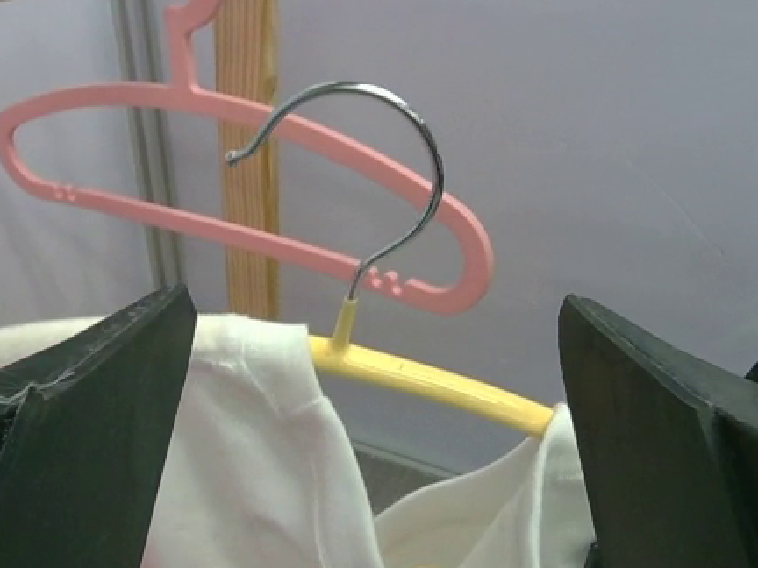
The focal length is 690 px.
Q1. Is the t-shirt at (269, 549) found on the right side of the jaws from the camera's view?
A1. nope

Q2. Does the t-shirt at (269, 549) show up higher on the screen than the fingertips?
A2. nope

